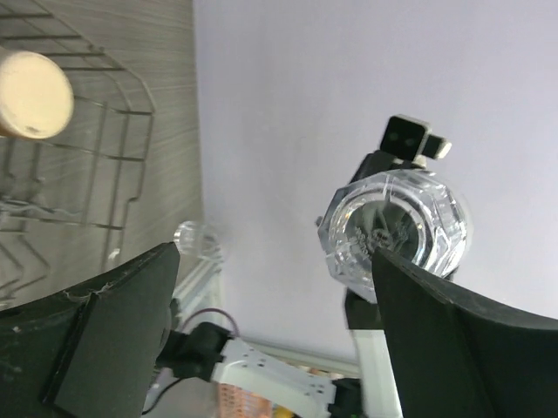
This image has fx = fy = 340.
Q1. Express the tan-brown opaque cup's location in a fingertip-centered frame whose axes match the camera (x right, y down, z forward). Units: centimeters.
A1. (-18.4, -11.1, 10.9)

